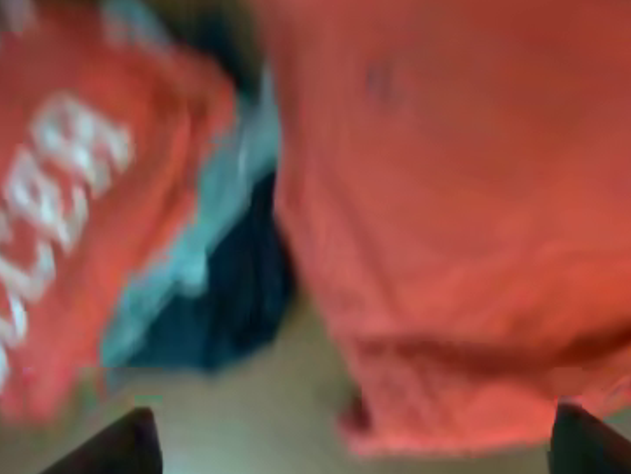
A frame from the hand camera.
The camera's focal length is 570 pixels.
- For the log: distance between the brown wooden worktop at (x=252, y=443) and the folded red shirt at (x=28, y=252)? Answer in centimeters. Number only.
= 21.3
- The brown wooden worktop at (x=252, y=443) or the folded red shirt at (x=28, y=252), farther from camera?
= brown wooden worktop
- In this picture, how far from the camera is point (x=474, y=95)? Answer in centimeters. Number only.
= 38.5
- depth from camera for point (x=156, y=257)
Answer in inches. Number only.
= 14.5
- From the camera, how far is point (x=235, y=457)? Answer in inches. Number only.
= 17.6
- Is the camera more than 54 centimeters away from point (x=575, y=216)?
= no
